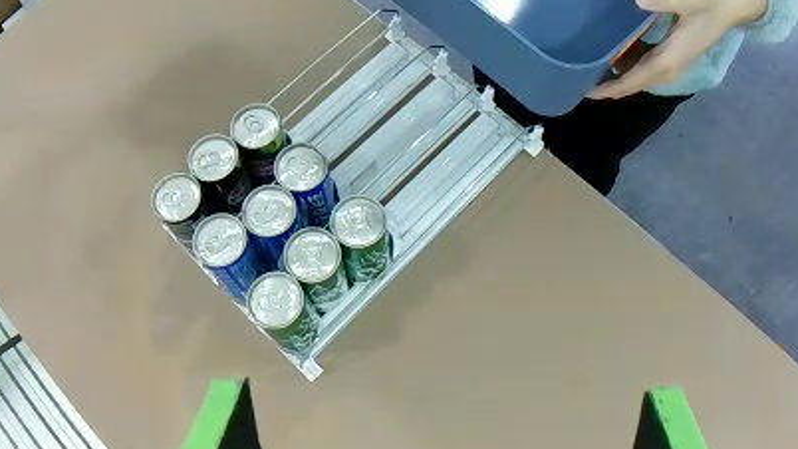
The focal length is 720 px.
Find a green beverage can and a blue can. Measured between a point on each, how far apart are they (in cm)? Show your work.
Green beverage can: at (358, 223), depth ≈ 64.7 cm
Blue can: at (225, 249), depth ≈ 63.2 cm
Difference across the image ≈ 12.4 cm
Depth difference = 64.7 − 63.2 = 1.5 cm
Distance = √(difference across the image² + depth difference²) = √(12.4² + 1.5²) = 12.5 cm
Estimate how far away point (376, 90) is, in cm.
85.6
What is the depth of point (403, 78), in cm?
86.3
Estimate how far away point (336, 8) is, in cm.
90.3
